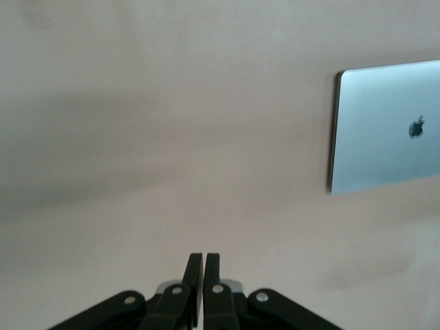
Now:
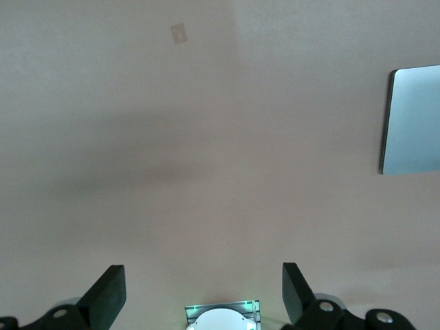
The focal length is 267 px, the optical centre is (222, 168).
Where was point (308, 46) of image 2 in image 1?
[234, 39]
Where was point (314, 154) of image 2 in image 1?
[252, 176]
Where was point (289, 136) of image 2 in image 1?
[219, 157]
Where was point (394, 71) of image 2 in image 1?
[340, 73]
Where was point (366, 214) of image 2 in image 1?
[315, 238]
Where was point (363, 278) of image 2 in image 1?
[314, 303]
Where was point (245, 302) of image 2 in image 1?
out of view
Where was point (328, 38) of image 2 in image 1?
[260, 29]
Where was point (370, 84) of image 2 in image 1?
[314, 89]
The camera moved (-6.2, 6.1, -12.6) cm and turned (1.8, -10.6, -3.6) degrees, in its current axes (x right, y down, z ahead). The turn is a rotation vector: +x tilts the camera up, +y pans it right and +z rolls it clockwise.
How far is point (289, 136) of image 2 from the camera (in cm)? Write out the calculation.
Same point in image 1: (219, 157)
Lens distortion: small
With the camera's turn undone = (219, 157) rotated by (-1.8, 10.6, 3.6) degrees = (269, 167)
Parallax in y = 167 − 136 = 31 px
Pixels from centre = 167 − 168 = -1 px
Depth = (focal length × move down − pixels from centre × move ahead) ÷ parallax = (267 × 6.1 − (-1) × (-12.6)) ÷ 31 = (1628.7 − 12.6) ÷ 31 = 1616.1 ÷ 31 = 52.1 cm
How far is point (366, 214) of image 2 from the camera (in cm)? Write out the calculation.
Same point in image 1: (315, 238)
Lens distortion: small
With the camera's turn undone = (315, 238) rotated by (-1.8, 10.6, 3.6) degrees = (371, 262)
Parallax in y = 262 − 214 = 48 px
Pixels from centre = 262 − 168 = 94 px
Depth = (focal length × move down − pixels from centre × move ahead) ÷ parallax = (267 × 6.1 − 94 × (-12.6)) ÷ 48 = (1628.7 − (-1184.4)) ÷ 48 = 2813.1 ÷ 48 = 58.6 cm
